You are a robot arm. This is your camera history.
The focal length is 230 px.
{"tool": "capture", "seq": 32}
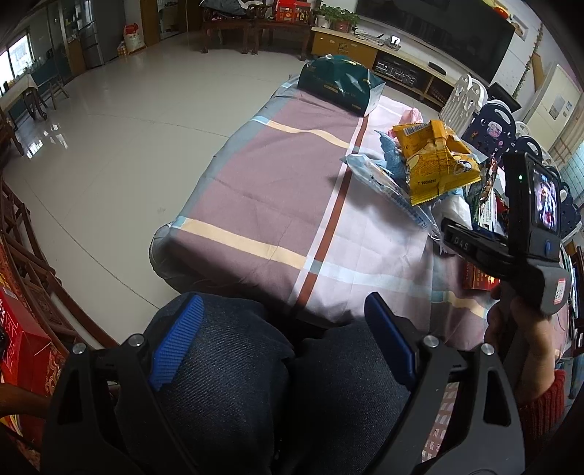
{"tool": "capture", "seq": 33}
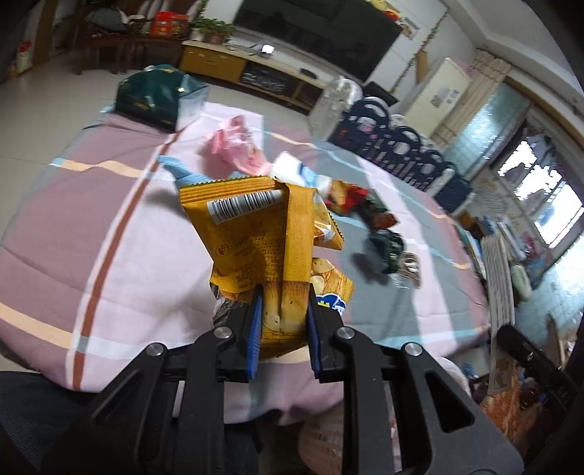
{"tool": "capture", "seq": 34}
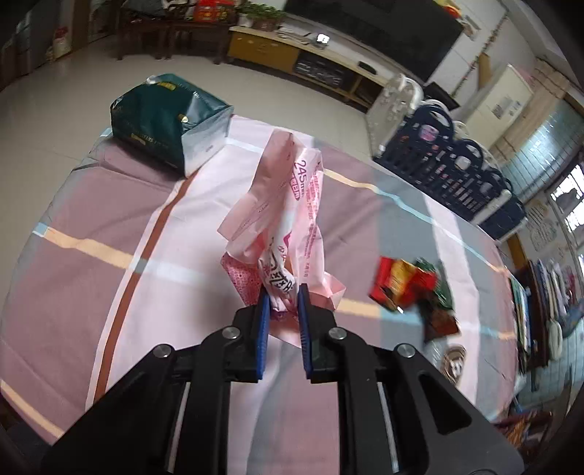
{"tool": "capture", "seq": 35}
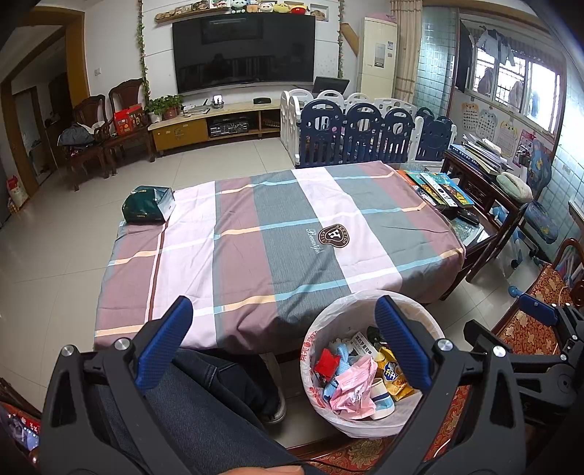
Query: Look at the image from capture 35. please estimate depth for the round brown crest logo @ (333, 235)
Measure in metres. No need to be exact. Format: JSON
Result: {"estimate_m": 0.53}
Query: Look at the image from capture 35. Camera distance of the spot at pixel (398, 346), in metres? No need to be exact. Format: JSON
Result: {"estimate_m": 0.09}
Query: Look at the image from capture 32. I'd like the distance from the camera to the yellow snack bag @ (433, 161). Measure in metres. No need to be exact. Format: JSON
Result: {"estimate_m": 0.20}
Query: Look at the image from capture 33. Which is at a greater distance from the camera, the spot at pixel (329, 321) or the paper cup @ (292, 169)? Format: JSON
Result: {"estimate": "paper cup @ (292, 169)"}
